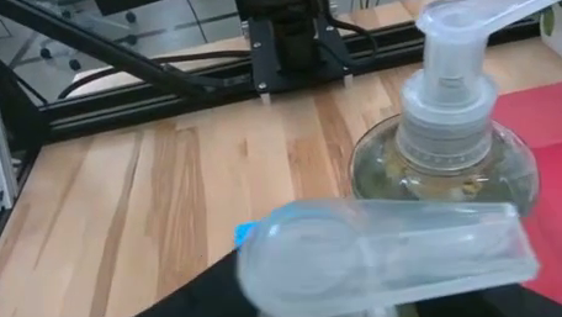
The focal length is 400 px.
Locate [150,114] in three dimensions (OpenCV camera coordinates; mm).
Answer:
(-164, -55, 517)

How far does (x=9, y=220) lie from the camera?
441mm

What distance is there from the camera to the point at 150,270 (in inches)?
13.98

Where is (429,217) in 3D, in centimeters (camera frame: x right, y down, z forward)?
(2.9, 1.1, 7.5)

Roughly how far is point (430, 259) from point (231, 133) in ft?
1.358

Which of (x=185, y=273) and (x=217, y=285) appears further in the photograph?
(x=185, y=273)

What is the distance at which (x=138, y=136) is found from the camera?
505 mm

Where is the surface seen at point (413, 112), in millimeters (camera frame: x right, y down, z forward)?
(36, -12, 108)

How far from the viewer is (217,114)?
50.7 centimetres

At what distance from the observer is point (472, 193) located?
0.111 metres

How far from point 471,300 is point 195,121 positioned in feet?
1.511

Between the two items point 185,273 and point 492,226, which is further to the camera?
point 185,273

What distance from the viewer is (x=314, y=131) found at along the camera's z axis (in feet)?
1.466

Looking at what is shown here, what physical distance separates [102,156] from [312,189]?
0.268 meters

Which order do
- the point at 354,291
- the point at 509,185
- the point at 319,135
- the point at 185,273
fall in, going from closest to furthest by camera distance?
the point at 354,291 → the point at 509,185 → the point at 185,273 → the point at 319,135

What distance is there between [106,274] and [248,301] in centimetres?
33.1

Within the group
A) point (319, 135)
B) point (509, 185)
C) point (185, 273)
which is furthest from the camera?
point (319, 135)

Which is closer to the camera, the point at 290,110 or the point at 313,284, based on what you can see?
the point at 313,284

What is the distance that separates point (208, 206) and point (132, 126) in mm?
195

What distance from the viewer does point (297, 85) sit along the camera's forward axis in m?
0.490

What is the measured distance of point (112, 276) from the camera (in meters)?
0.358

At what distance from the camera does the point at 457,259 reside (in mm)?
72

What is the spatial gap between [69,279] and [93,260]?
0.081 ft
